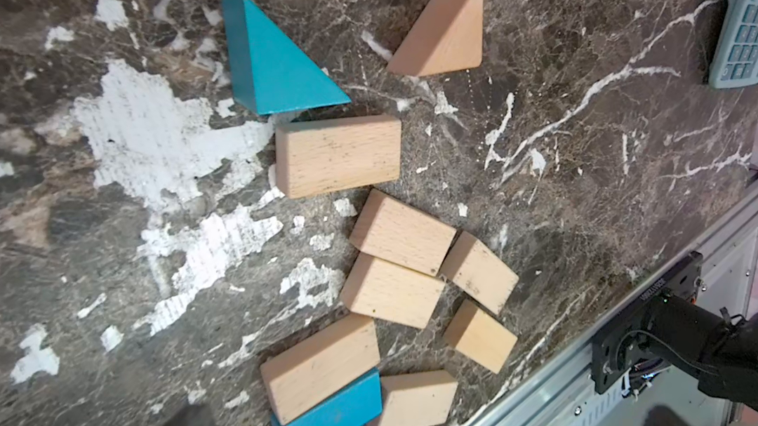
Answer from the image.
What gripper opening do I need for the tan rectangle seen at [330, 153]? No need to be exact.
31 mm.
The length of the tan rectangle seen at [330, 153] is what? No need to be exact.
61 mm.
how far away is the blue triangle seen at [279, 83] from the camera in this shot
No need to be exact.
177 mm.
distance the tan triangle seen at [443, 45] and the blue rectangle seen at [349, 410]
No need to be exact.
192 mm.
